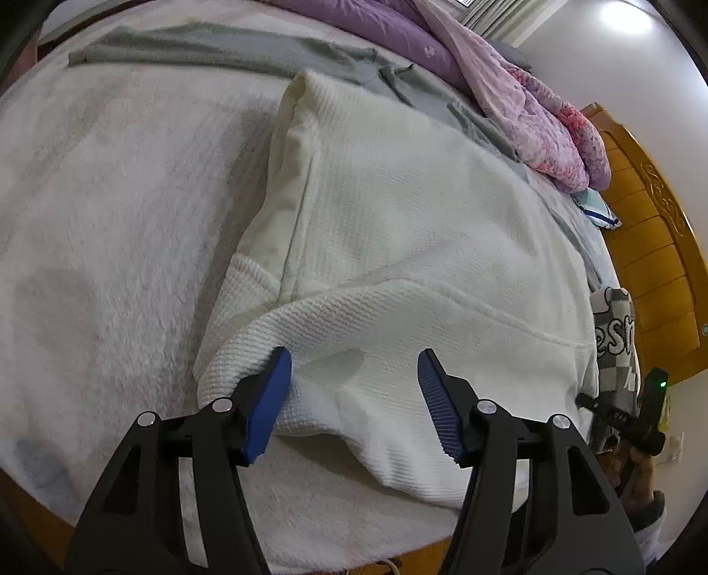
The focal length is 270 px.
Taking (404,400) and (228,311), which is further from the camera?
(404,400)

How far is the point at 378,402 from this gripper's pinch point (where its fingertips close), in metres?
0.03

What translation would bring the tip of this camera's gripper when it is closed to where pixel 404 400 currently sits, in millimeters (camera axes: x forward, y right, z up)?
(16, 29, -32)

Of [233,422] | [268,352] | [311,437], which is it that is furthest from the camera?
[311,437]

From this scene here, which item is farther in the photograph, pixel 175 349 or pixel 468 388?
pixel 175 349

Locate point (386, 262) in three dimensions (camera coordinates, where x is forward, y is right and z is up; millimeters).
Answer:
(151, 18, 14)

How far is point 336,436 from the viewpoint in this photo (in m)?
0.14

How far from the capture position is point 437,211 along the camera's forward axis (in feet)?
0.59

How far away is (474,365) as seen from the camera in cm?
17.1

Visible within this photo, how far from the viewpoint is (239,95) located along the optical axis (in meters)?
0.20

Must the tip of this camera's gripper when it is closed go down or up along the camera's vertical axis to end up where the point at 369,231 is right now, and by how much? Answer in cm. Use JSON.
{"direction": "up", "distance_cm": 6.6}

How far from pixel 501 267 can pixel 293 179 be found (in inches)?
6.27

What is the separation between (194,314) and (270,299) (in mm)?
49

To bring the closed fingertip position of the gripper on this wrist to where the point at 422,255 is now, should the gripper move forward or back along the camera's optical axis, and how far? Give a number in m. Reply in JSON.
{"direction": "forward", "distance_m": 0.030}

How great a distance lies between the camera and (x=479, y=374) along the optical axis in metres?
0.17

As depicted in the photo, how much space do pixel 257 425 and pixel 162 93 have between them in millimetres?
284

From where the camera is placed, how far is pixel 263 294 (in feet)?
0.39

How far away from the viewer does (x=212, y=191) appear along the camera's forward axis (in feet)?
0.51

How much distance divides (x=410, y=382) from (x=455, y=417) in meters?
0.08

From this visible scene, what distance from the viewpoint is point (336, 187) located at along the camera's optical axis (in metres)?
0.15

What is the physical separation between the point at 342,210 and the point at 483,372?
14.8 cm

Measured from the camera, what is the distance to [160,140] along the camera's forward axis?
146mm

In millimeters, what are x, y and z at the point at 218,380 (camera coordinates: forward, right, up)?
(87, -50, -34)

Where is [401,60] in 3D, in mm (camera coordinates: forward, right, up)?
(467, 111, 532)

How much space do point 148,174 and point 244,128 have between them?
9.0cm

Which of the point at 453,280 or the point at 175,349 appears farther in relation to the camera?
the point at 453,280

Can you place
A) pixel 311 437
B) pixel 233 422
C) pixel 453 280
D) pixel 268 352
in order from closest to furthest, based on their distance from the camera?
pixel 233 422 < pixel 268 352 < pixel 311 437 < pixel 453 280
